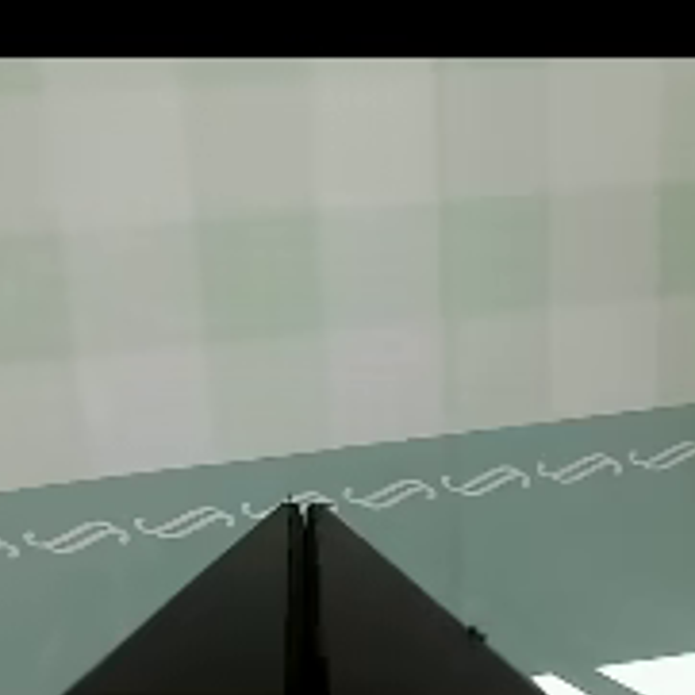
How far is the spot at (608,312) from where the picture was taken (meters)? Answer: Its depth is about 0.323 m.
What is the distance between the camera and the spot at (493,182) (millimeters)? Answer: I'd estimate 305 mm.
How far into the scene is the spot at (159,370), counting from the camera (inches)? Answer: It's about 11.4 in away.
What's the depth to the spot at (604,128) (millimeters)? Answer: I'd estimate 310 mm.
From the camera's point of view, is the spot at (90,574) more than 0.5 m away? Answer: no
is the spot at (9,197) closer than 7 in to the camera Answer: no
